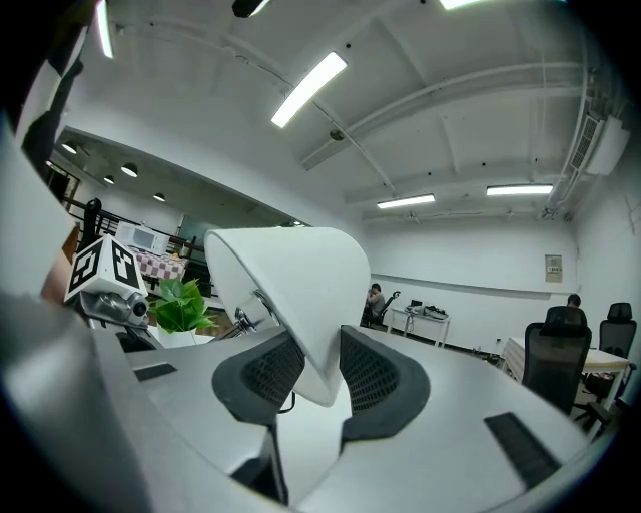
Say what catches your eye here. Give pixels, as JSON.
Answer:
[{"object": "white shade", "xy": [301, 292]}]

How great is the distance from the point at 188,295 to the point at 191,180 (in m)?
7.54

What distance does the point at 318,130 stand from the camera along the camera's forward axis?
241.1 cm

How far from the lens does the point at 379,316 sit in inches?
116.83

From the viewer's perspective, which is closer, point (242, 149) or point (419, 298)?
point (242, 149)

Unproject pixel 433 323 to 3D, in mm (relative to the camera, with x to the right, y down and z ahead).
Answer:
(2577, 1686, 2899)

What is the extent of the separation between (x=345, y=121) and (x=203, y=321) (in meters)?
3.06

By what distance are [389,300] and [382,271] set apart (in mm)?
1430

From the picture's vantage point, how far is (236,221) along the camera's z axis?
6.57m

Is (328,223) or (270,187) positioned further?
(328,223)

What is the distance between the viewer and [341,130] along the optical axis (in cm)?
173.5

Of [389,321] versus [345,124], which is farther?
[389,321]

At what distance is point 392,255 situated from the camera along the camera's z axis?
4.25 metres

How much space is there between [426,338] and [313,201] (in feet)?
14.26

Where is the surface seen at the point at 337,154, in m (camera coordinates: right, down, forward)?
(0.295, -2.047, 2.894)

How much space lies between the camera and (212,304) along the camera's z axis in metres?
2.38

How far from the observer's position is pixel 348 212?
4.44m

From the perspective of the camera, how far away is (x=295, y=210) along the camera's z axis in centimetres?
338.0
